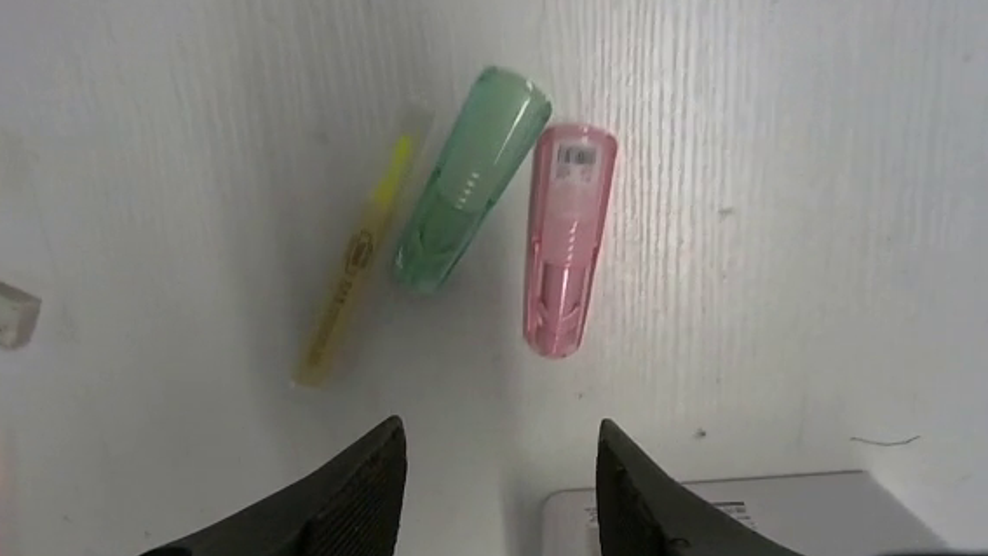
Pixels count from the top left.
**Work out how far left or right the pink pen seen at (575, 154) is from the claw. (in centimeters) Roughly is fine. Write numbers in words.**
right by two centimetres

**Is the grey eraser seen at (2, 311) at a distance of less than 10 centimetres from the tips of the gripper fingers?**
nope

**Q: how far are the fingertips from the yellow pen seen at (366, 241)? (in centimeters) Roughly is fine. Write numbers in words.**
thirteen centimetres

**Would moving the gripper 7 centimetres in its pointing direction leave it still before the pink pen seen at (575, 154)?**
yep

